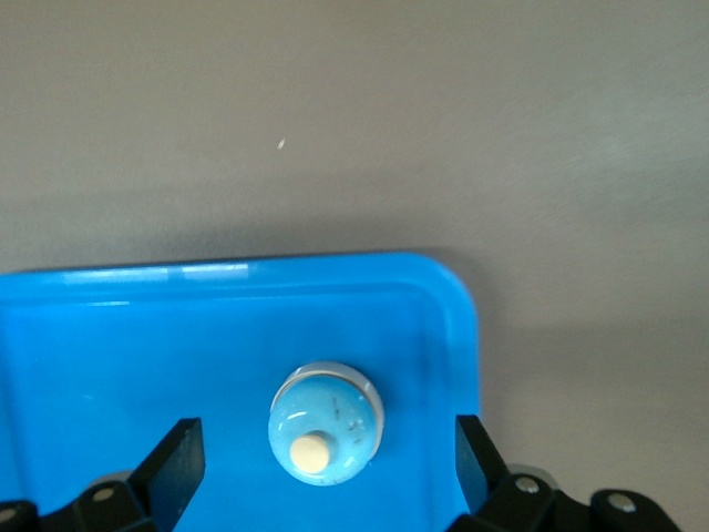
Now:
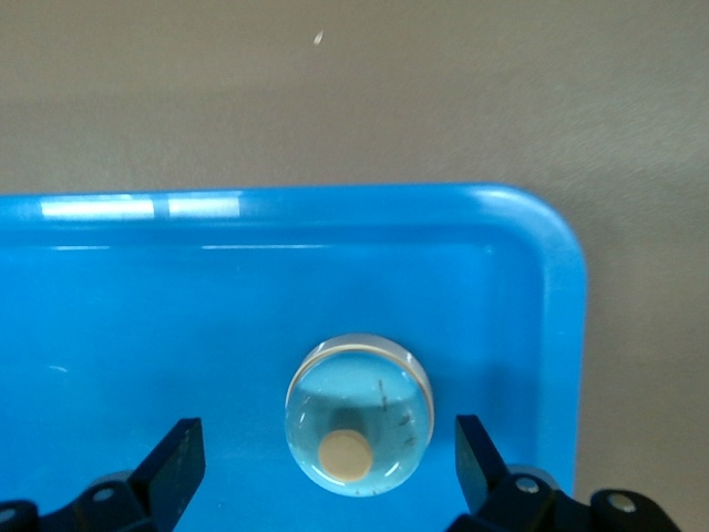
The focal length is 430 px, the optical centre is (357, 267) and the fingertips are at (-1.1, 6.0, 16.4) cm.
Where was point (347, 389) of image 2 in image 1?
[311, 404]
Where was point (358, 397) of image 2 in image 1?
[318, 410]
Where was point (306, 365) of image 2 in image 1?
[284, 386]
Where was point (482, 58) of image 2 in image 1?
[402, 155]
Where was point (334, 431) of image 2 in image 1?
[301, 436]
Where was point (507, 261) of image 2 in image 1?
[425, 304]
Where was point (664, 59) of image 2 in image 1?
[531, 151]
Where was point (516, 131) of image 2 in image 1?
[429, 209]
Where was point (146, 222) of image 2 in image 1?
[161, 284]
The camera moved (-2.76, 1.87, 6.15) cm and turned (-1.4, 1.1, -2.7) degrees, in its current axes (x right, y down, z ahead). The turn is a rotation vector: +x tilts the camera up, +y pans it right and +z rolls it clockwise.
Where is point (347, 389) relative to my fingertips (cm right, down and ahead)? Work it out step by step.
Same point in image 1: (311, 404)
Lens distortion: small
With the camera's turn undone = (311, 404) rotated by (1.4, -1.1, 2.7) degrees = (297, 390)
Shift in x = 297 - 347 = -50 px
Pixels from centre = 297 - 357 = -60 px
Depth = (focal length · move right - pixels from centre · move ahead) / shift = (430 · (-2.76) - (-60) · 6.15) / (-50) = (-1186.8 - (-369)) / (-50) = -817.8 / (-50) = 16.4 cm
Right of the camera = (x - centre x) · depth / focal length = (347 - 357) · 16.4 / 430 = -0.4 cm
Down from the camera = (y - centre y) · depth / focal length = (389 - 267) · 16.4 / 430 = 4.7 cm
From the fingertips = (right, down, depth) - fingertips = (-0.4, 4.7, 16.4) - (-1.1, 6.0, 16.4) = (0.7, -1.3, 0.0) cm
If I closed now, would that point be between the fingertips? maybe
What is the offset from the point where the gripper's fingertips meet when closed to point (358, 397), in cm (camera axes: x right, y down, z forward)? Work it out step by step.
Same point in image 1: (318, 410)
Lens distortion: small
With the camera's turn undone = (318, 410) rotated by (1.4, -1.1, 2.7) degrees = (304, 397)
Shift in x = 304 - 358 = -54 px
Pixels from centre = 304 - 357 = -53 px
Depth = (focal length · move right - pixels from centre · move ahead) / shift = (430 · (-2.76) - (-53) · 6.15) / (-54) = (-1186.8 - (-325.95)) / (-54) = -860.85 / (-54) = 15.9 cm
Right of the camera = (x - centre x) · depth / focal length = (358 - 357) · 15.9 / 430 = 0.0 cm
Down from the camera = (y - centre y) · depth / focal length = (397 - 267) · 15.9 / 430 = 4.8 cm
From the fingertips = (right, down, depth) - fingertips = (0.0, 4.8, 15.9) - (-1.1, 6.0, 16.4) = (1.1, -1.2, -0.5) cm
If I closed now, would that point be between the fingertips? maybe
